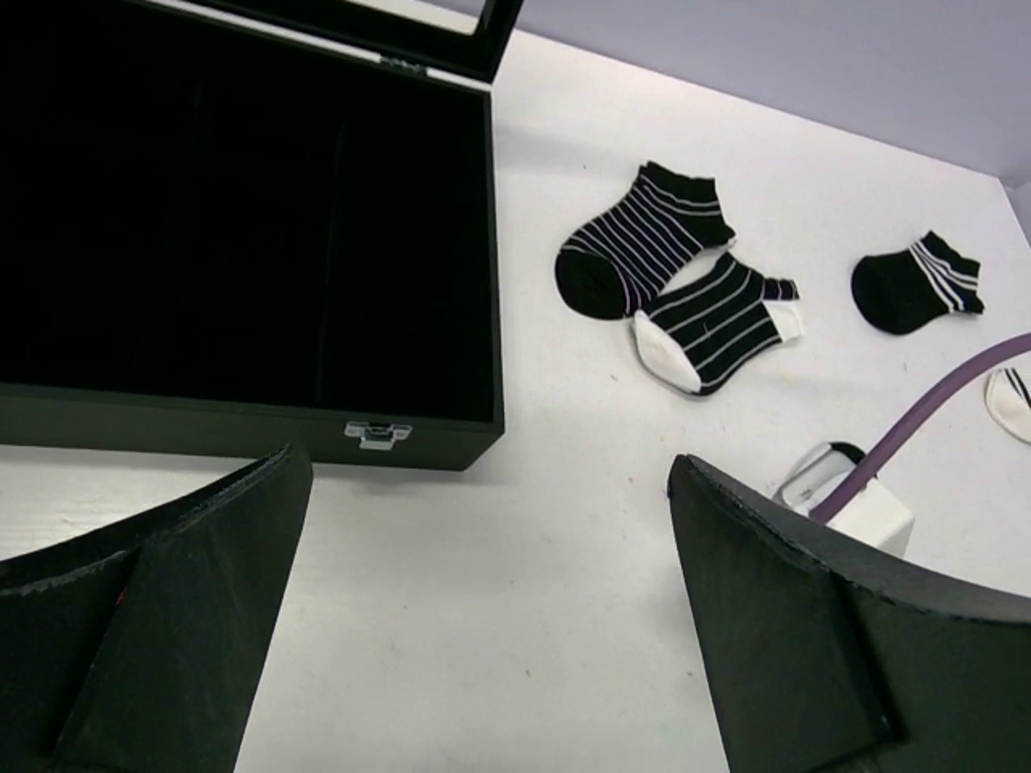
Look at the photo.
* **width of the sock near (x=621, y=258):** 7.5 cm
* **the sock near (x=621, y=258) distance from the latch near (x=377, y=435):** 26.9 cm
